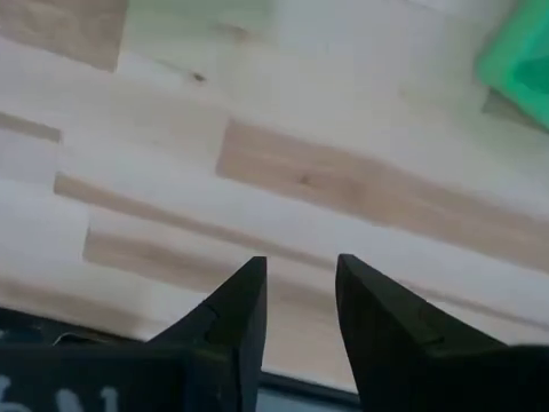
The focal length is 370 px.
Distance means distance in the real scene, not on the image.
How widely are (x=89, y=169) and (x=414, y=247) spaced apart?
23.3cm

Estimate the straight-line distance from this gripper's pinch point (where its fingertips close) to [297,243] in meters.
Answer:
0.154

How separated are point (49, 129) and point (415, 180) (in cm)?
24.2

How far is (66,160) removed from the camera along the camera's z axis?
235mm

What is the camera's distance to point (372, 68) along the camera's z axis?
0.744 ft

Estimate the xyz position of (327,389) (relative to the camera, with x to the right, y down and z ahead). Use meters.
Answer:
(0.044, 0.154, 0.305)

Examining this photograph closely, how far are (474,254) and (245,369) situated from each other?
26.2cm

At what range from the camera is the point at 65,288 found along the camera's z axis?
0.868 ft

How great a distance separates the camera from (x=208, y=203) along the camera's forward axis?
0.817ft

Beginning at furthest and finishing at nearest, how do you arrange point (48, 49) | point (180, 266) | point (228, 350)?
point (180, 266) > point (48, 49) > point (228, 350)

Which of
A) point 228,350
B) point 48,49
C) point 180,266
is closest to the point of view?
point 228,350

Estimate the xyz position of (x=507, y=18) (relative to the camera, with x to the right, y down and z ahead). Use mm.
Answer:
(140, -112, 221)

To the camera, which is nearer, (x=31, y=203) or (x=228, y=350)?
(x=228, y=350)

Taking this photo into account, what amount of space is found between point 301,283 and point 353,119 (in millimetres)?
123

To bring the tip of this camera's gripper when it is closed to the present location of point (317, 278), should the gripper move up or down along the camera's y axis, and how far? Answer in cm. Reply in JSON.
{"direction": "down", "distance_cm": 3.5}

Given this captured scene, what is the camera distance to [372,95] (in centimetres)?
23.2

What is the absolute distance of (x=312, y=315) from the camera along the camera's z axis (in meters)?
0.284

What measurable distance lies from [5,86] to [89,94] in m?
0.051

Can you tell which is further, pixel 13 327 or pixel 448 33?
pixel 13 327

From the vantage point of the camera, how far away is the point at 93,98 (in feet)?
0.734

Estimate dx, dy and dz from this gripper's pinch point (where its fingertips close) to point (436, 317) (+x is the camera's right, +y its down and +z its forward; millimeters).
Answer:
(21, 1, -42)

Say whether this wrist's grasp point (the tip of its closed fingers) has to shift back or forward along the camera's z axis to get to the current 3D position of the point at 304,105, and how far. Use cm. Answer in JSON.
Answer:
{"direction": "forward", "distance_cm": 12.3}

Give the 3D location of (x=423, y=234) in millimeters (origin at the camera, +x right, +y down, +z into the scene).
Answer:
(108, 20, 266)

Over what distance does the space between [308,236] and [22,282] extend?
8.31 inches

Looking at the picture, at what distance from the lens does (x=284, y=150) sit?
24.0 cm

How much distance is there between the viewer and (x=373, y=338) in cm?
7.6

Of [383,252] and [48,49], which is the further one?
[383,252]
